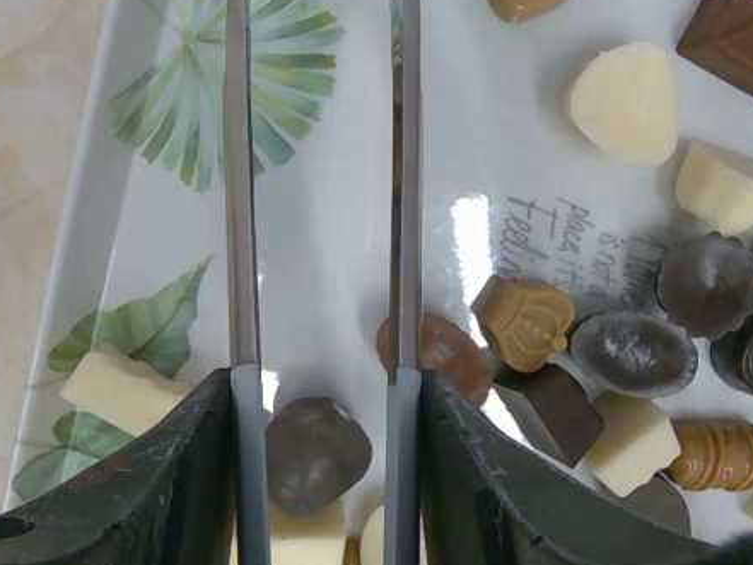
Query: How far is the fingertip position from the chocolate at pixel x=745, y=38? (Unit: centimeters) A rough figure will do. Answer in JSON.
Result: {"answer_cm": 15}
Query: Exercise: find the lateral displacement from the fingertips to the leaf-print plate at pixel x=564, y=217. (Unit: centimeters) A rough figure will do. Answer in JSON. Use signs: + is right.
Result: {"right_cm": 7}
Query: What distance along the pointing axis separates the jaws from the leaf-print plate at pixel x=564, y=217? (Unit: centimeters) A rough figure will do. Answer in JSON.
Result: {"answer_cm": 8}
